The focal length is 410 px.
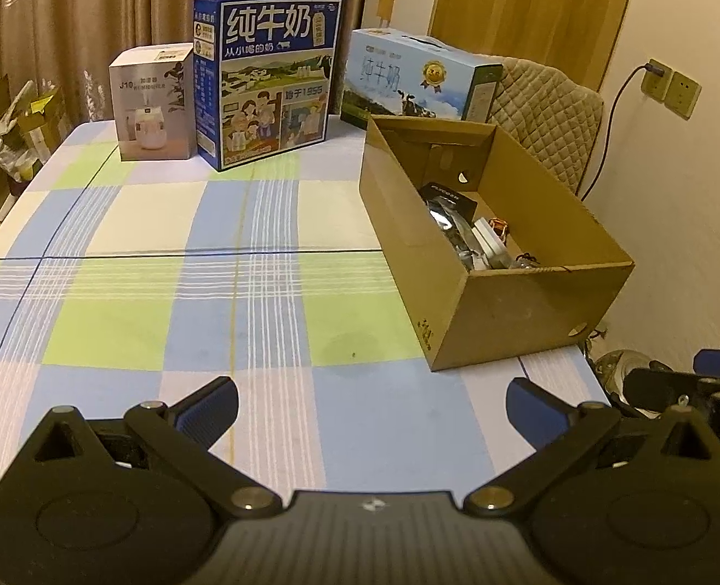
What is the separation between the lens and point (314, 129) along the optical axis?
0.707m

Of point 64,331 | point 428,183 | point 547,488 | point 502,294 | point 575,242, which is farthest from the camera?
point 428,183

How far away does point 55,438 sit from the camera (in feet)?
0.230

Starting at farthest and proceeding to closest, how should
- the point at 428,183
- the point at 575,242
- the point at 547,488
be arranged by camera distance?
the point at 428,183 > the point at 575,242 > the point at 547,488

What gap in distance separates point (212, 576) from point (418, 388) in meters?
0.359

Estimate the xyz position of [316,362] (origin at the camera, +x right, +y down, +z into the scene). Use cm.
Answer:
(-4.3, 6.9, 39.9)

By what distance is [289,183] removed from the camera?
0.626 m

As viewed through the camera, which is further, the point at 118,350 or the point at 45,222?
the point at 45,222

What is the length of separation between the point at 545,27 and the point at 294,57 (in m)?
0.614

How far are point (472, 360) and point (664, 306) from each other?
2.205 ft

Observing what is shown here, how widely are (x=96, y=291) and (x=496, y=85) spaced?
2.453ft

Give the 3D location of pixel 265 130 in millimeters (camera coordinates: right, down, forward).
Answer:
(-160, -270, 635)

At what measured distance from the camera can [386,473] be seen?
323 mm

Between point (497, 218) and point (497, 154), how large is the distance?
108 mm

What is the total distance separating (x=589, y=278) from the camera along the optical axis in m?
0.356

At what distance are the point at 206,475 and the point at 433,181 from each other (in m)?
0.626

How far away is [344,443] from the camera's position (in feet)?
1.114

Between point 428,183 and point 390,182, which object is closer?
point 390,182

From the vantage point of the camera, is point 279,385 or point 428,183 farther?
point 428,183

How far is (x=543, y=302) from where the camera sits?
36.3 cm

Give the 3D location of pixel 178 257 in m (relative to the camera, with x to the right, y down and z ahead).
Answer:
(-0.227, -0.042, 0.477)

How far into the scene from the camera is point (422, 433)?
1.163ft

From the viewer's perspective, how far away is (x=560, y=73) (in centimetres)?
79.6
